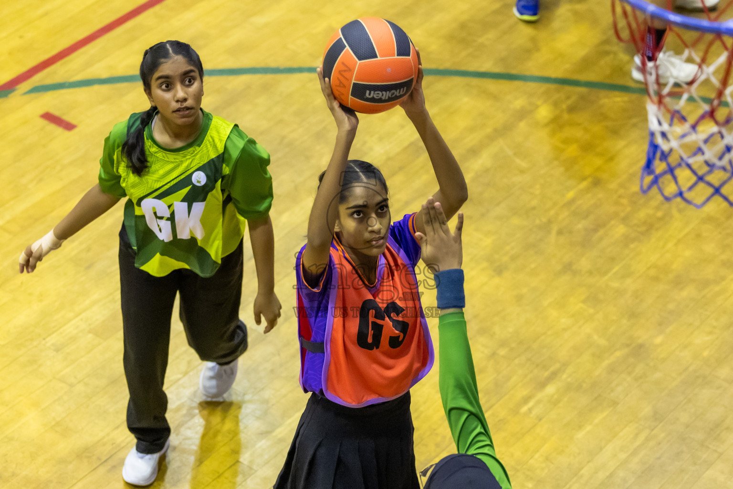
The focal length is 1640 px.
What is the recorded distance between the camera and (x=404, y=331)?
4.73 meters

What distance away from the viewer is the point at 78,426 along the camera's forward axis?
7.07 meters

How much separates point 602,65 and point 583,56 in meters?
0.18

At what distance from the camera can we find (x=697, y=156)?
26.5 feet

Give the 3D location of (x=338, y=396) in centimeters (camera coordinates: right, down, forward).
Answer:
(-8, 43, 470)

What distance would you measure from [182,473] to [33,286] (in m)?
1.90

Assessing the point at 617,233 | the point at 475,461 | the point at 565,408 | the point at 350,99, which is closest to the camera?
the point at 475,461

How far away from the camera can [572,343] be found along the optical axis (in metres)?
7.69

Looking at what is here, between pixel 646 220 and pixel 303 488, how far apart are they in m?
4.39

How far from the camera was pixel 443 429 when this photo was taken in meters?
7.05

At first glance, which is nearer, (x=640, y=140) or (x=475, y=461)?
(x=475, y=461)

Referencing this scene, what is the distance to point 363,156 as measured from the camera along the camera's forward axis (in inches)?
378

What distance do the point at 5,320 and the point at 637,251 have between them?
3239 millimetres

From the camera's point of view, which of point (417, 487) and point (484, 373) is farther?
point (484, 373)

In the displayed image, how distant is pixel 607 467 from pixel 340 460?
2171 mm

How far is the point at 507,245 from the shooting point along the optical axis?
8.64 meters

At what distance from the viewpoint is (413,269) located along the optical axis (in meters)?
5.06

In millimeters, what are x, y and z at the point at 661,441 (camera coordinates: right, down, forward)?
(1240, 829, 6891)

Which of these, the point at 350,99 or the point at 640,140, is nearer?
the point at 350,99

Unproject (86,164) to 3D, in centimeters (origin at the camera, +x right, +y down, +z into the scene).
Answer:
(-164, -46, 957)

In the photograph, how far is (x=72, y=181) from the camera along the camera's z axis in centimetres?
935

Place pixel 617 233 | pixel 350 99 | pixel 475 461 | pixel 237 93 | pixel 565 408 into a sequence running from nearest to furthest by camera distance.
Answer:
pixel 475 461 → pixel 350 99 → pixel 565 408 → pixel 617 233 → pixel 237 93

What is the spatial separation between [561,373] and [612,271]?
105 centimetres
